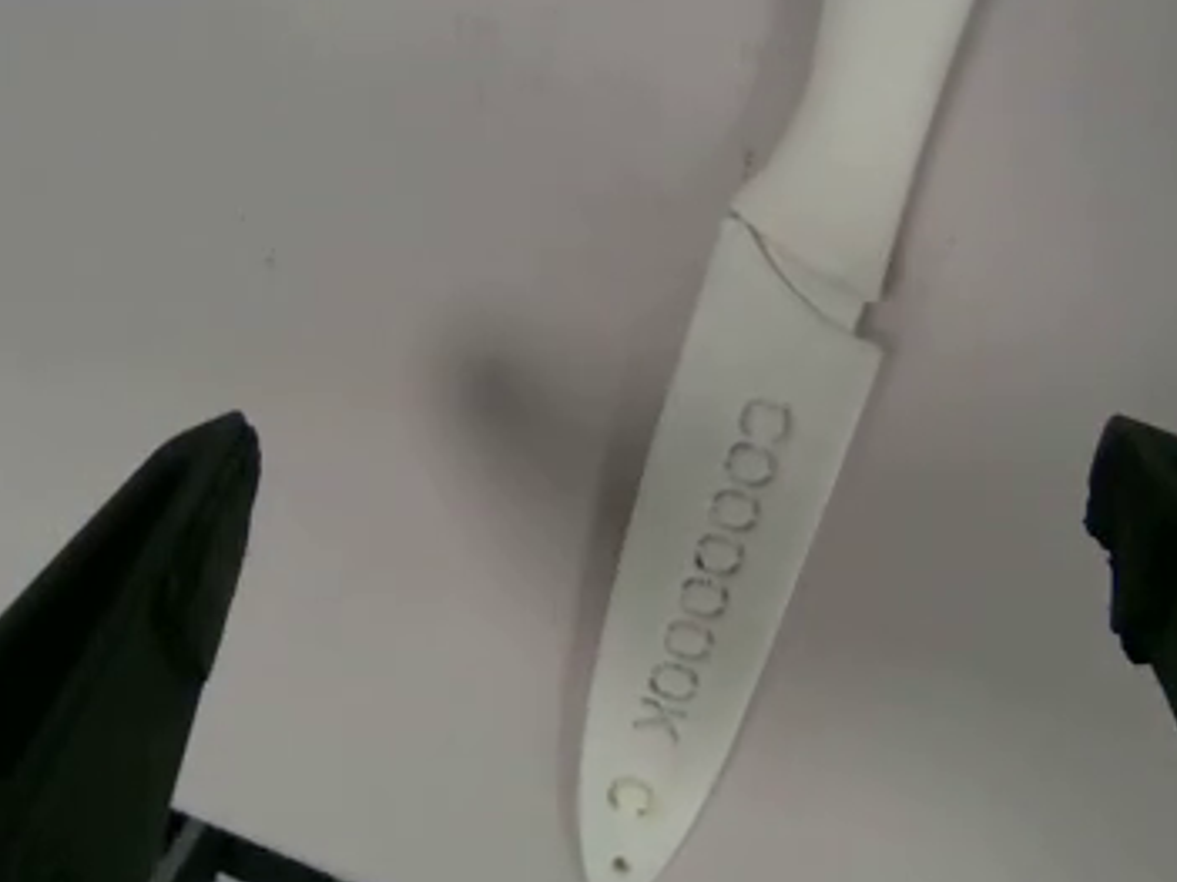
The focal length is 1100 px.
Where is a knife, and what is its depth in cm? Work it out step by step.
Position in the image: (779, 363)
Endpoints: (682, 358), (861, 414)
Size in pixels = √((861 - 682)² + (414 - 358)²) = 188 px
Actual size ≈ 2.5 cm
Distance from the camera = focal length × actual size / size in pixels = 1100 × 2.5 / 188 = 14.6 cm
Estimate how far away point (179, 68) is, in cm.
15.4
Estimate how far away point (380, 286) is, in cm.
16.1
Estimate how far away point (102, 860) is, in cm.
8.1
